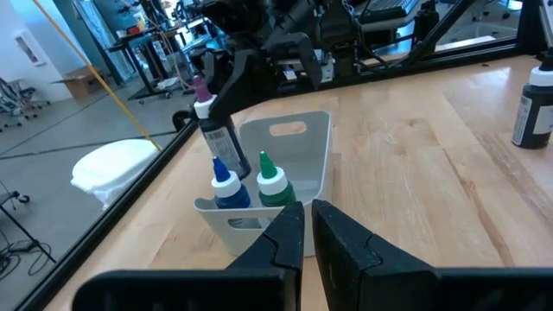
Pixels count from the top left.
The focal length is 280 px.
Considering only straight-line distance, is the blue-tipped bottle near <229, 189> within 40 cm of the gripper's fingertips?
Answer:
yes
Answer right or left: which side of the green-tipped bottle near <277, 194> is the gripper on in the image?
Answer:
right
Is 30 cm forward too far, in the sense that the gripper's fingertips would go past the green-tipped bottle near <277, 194>?
Answer:
yes
